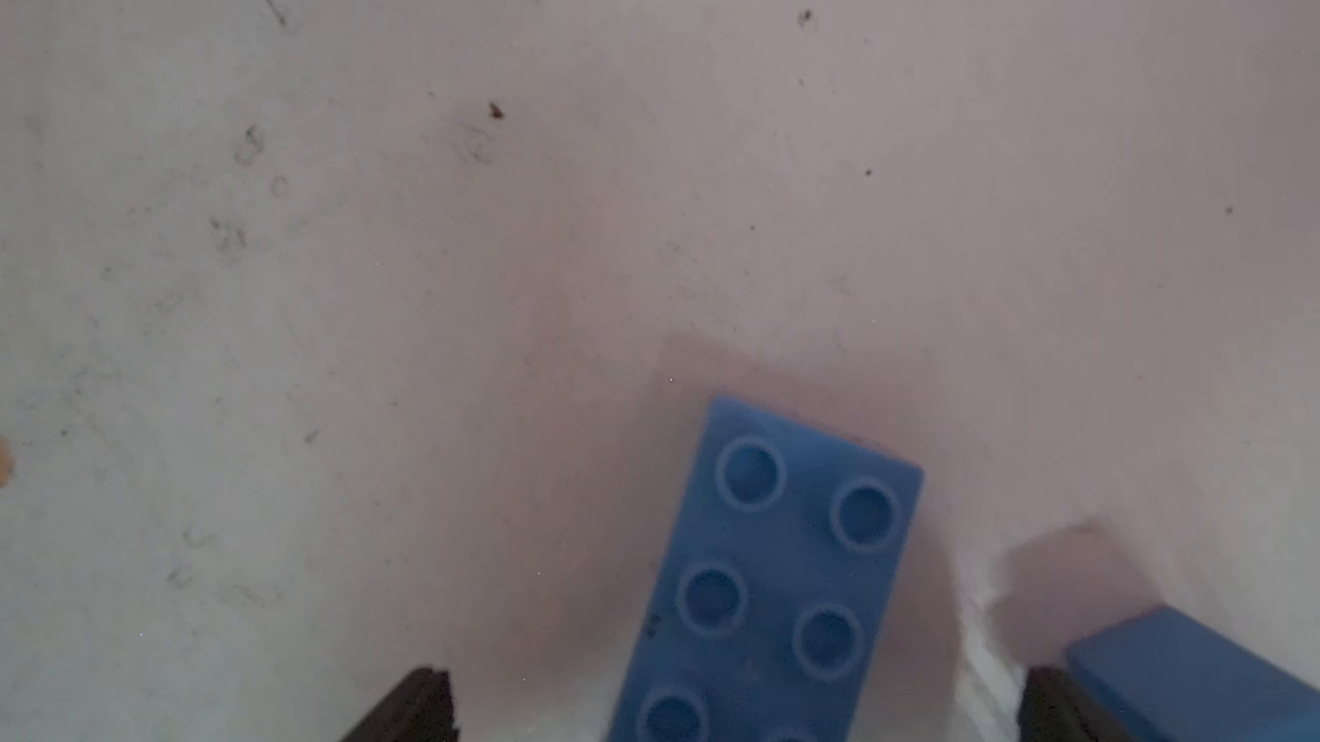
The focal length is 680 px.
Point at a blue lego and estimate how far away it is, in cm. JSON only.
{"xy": [769, 601], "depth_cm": 9.6}
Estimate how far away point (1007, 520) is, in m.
0.114
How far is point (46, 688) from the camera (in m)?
0.111
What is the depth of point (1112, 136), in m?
0.116
